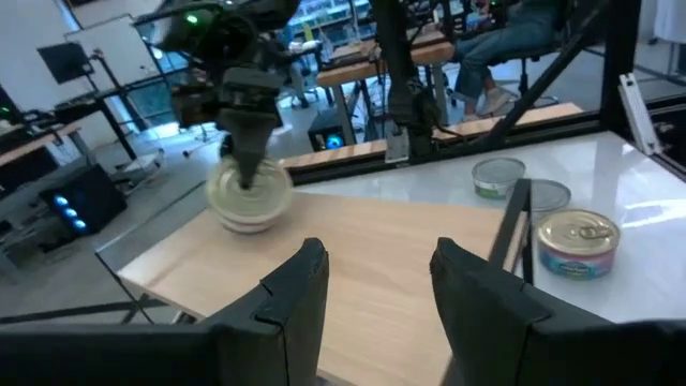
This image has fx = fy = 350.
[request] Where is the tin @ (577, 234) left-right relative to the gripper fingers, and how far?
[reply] Right by 26.1 cm.
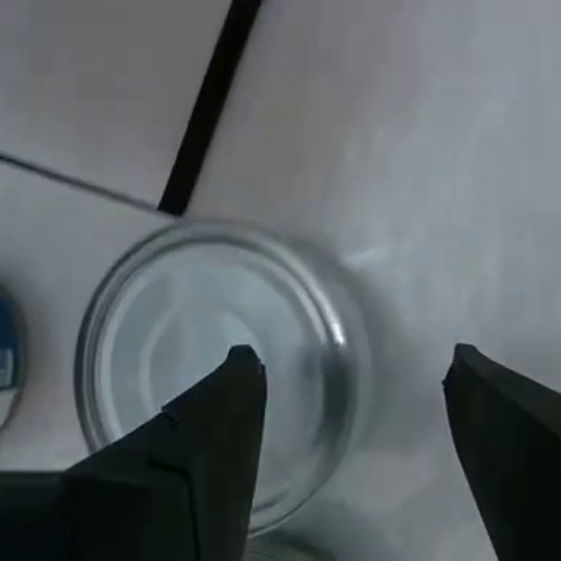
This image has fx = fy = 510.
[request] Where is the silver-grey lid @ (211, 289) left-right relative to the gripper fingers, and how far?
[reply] Left by 3.8 cm.
